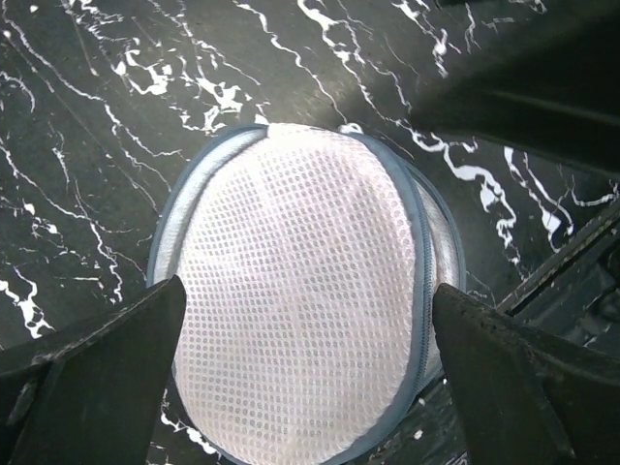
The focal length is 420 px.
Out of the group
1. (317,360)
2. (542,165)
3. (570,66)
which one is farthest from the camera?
(542,165)

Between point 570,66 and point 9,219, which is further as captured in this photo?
point 9,219

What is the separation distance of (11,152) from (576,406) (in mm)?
367

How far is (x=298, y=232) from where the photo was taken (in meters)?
0.182

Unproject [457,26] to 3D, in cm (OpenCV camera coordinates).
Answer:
(12.1, -16.8, 34.1)

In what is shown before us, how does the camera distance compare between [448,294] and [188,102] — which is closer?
[448,294]

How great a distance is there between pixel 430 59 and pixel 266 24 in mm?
134

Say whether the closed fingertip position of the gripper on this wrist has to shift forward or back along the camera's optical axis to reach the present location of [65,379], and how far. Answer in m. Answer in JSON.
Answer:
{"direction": "back", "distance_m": 0.071}

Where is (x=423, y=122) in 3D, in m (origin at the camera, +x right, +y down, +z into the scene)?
(0.043, -0.041, 0.158)

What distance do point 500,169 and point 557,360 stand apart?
0.306 metres

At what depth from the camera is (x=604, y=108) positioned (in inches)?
4.73

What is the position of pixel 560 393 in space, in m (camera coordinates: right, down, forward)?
(0.043, 0.027, 0.070)

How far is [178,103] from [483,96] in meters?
0.246

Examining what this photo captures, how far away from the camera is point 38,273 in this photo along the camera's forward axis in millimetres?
311

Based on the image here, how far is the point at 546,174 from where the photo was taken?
1.163 feet

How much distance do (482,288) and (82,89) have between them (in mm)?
353

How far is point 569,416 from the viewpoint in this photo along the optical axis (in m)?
0.068

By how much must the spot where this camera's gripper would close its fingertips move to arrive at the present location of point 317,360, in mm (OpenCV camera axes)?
(5, 34, 27)

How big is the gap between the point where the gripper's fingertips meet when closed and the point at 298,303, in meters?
0.035

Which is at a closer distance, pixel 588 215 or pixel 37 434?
pixel 37 434

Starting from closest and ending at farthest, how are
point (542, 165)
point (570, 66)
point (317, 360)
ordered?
point (570, 66) → point (317, 360) → point (542, 165)

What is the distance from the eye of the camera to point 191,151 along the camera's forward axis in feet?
1.053

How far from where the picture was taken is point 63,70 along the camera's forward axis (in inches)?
12.14

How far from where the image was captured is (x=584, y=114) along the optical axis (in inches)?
4.92

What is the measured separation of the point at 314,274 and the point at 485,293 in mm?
230

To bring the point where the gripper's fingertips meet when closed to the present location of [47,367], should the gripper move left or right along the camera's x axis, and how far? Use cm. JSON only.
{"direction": "left", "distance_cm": 4.5}

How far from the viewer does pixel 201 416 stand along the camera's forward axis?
0.197 metres
